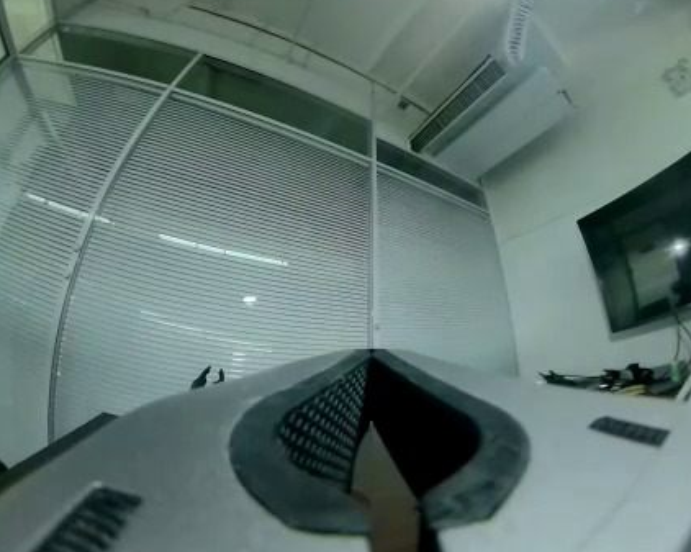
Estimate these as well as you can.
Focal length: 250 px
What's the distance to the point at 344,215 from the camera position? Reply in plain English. I'd estimate 4.2 ft.
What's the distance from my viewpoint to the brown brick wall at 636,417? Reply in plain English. I'd need a view that shows the brown brick wall, and this one doesn't.
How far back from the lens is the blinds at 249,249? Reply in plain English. Looks like 3.4 ft.
